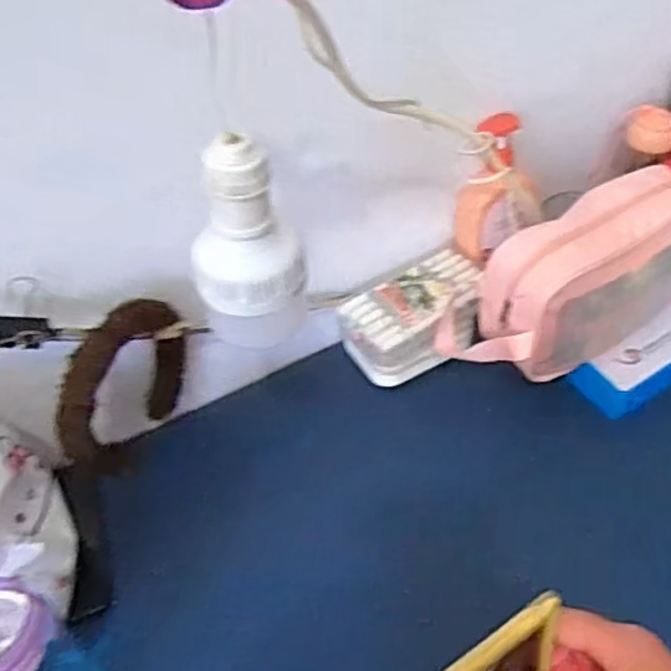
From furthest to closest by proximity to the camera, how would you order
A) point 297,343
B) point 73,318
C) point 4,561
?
point 297,343 > point 73,318 > point 4,561

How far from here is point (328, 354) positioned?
866 mm

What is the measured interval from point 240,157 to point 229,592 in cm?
52.3

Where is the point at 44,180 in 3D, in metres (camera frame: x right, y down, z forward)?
(-0.278, -0.152, 0.726)

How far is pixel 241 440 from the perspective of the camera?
82.1 cm

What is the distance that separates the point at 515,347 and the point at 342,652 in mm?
389

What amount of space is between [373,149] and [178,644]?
52.9 cm

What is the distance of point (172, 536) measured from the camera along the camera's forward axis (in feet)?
2.535

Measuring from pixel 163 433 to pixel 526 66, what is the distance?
2.018 ft

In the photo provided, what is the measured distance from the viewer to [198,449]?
805mm

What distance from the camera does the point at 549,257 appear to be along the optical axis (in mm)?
658

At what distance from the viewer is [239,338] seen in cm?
47.2

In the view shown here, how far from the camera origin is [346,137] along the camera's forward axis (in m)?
0.712

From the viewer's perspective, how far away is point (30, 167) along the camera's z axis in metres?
0.722

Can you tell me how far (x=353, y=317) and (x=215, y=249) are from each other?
0.367 metres

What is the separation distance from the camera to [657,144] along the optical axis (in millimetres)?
854

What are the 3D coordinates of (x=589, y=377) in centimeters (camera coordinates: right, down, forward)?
(28.8, 4.7, 77.2)

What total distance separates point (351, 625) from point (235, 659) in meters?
0.128

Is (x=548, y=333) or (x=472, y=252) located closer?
(x=548, y=333)

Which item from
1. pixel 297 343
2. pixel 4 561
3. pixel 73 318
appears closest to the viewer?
pixel 4 561

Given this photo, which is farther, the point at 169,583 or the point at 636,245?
the point at 169,583

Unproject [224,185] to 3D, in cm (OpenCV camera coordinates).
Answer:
(-6.1, -8.4, 40.4)

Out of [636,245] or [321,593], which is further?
[321,593]
